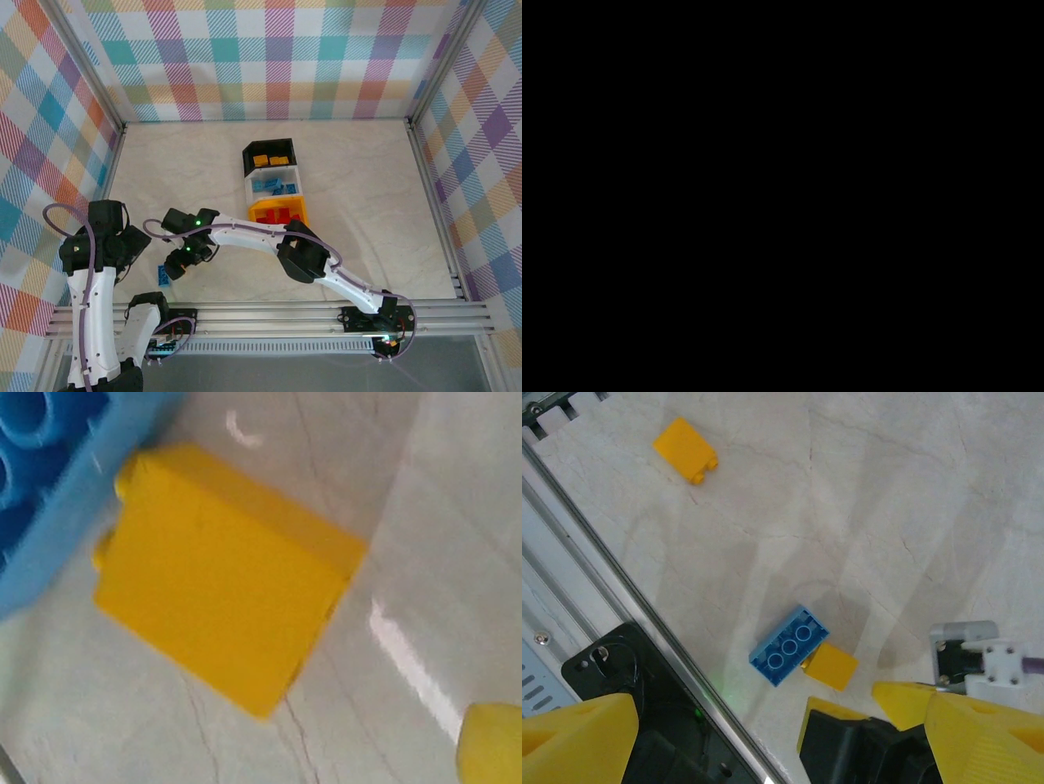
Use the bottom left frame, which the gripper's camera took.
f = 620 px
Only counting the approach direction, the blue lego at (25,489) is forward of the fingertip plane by 3.3 centimeters.
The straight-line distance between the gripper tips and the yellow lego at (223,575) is 2.5 centimeters.
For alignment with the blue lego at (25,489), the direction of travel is left.
